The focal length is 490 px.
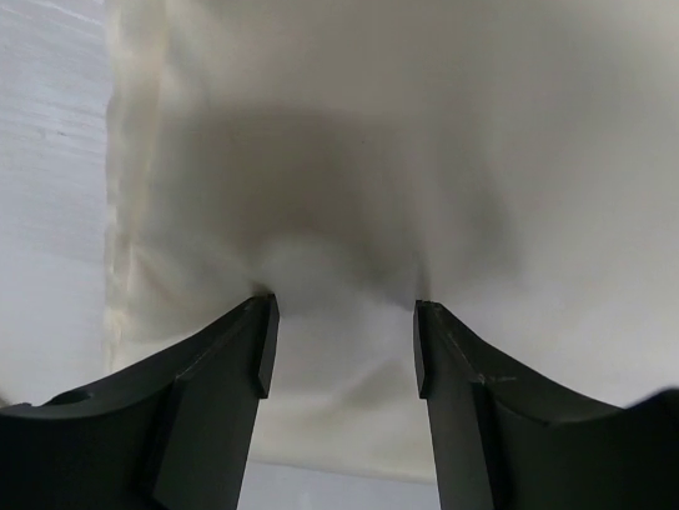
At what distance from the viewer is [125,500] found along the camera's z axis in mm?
66

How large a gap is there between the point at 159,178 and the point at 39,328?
68mm

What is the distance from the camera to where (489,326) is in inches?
6.20

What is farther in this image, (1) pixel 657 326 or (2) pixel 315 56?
(1) pixel 657 326

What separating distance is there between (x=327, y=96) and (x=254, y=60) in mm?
18

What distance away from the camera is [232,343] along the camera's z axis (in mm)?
113

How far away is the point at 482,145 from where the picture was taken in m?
0.119

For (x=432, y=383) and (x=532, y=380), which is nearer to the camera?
(x=532, y=380)

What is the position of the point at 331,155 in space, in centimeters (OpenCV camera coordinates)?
(-0.2, -2.4, 12.1)

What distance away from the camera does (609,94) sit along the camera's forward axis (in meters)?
0.110

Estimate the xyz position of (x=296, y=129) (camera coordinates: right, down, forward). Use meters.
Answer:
(-0.010, -0.030, 0.117)

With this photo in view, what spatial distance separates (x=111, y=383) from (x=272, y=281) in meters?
0.063

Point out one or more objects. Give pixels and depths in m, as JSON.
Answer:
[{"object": "cloth", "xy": [400, 114], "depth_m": 0.114}]

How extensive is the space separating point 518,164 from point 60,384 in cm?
16.0

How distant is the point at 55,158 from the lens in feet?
0.389

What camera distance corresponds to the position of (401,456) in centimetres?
18.9

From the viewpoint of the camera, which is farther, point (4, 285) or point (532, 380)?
point (4, 285)

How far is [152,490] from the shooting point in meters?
0.072
